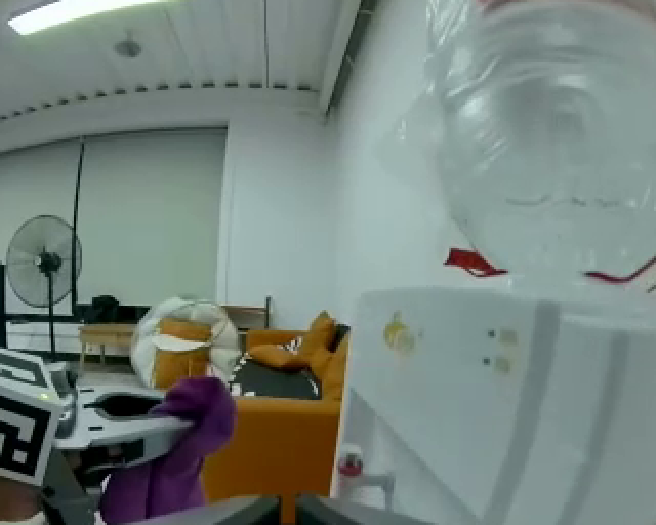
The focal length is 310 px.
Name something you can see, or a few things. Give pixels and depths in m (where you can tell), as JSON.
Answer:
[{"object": "standing fan", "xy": [48, 265], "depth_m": 2.109}, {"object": "white water dispenser", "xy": [562, 413]}, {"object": "clear upturned bottle", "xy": [562, 95]}]

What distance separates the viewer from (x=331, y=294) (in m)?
2.959

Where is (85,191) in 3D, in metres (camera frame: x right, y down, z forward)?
(-2.691, -0.951, 3.017)

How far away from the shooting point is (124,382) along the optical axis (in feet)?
7.331

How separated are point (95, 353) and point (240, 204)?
2.213 metres

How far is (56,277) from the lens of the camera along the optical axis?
2.143 metres

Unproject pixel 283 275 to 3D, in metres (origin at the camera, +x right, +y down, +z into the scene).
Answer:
(-0.427, 0.123, 3.036)

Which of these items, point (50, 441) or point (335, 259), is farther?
point (335, 259)

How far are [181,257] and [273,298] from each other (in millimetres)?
1097

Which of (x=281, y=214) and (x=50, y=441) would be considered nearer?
(x=50, y=441)

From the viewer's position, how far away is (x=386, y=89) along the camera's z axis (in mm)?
1744

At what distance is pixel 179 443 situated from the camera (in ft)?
0.700

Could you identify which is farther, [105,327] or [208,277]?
[208,277]

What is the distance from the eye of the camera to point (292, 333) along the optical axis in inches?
93.23

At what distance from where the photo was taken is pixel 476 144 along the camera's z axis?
0.245m

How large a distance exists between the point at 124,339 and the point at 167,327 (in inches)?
21.01

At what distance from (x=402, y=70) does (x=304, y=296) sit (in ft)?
6.873

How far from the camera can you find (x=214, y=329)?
234.7 centimetres
